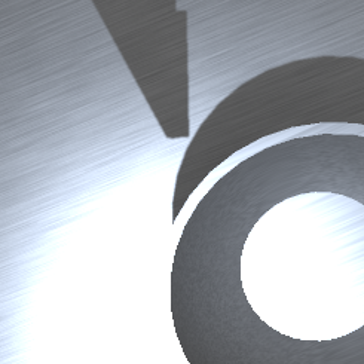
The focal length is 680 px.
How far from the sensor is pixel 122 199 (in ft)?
0.71

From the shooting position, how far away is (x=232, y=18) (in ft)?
0.68

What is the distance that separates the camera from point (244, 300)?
0.703ft

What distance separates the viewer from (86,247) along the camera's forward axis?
221 mm

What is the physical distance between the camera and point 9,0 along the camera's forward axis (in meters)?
0.21

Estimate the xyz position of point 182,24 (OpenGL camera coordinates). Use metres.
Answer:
(0.000, 0.046, -0.208)

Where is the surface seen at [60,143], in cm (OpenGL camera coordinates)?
(-3.7, 1.2, -21.6)

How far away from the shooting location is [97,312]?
0.22m

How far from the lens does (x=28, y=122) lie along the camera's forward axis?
21.6cm

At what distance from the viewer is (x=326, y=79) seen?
20.7cm

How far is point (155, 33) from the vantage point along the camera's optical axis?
0.21 m
